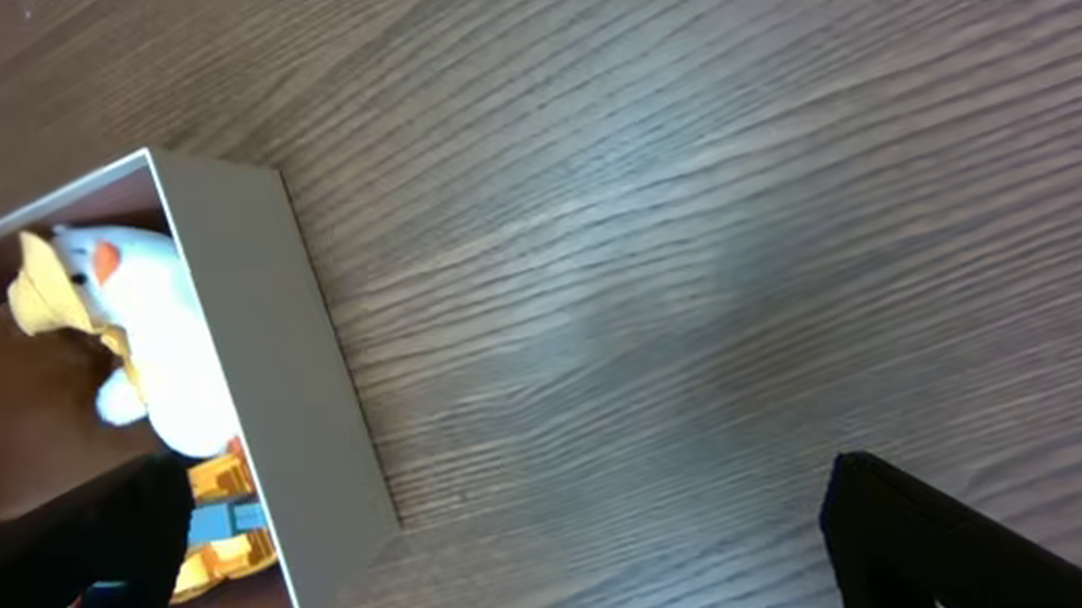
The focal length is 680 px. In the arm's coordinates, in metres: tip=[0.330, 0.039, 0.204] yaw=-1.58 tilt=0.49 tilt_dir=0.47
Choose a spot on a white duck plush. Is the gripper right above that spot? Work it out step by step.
White duck plush: pixel (121, 260)
Where the gripper would land: (611, 321)
Gap right in the picture ≈ -0.212 m
Gap up in the picture ≈ 0.025 m
Picture right, in the arm's axes = (cos(yaw), sin(yaw)) = (cos(-1.58), sin(-1.58)) = (-0.009, -1.000)
Picture up, in the arm's axes = (-sin(yaw), cos(yaw)) = (1.000, -0.009)
Move = gap right × picture right + gap up × picture up = -0.212 × (-0.009, -1.000) + 0.025 × (1.000, -0.009) = (0.027, 0.212) m
Target = tip + move = (0.330, 0.039) + (0.027, 0.212) = (0.357, 0.251) m
Length of the move = √(0.027² + 0.212²) = 0.214 m
Lined up (within 0.02 m)? 0.214 ≥ 0.02, so no
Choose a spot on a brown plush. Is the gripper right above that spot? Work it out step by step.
Brown plush: pixel (30, 445)
Where the gripper would land: (611, 321)
Gap right in the picture ≈ -0.249 m
Gap up in the picture ≈ -0.057 m
Picture right, in the arm's axes = (cos(yaw), sin(yaw)) = (cos(-1.58), sin(-1.58)) = (-0.009, -1.000)
Picture up, in the arm's axes = (-sin(yaw), cos(yaw)) = (1.000, -0.009)
Move = gap right × picture right + gap up × picture up = -0.249 × (-0.009, -1.000) + (-0.057) × (1.000, -0.009) = (-0.055, 0.250) m
Target = tip + move = (0.330, 0.039) + (-0.055, 0.250) = (0.275, 0.289) m
Length of the move = √((-0.055)² + 0.250²) = 0.256 m
Lined up (within 0.02 m)? 0.256 ≥ 0.02, so no
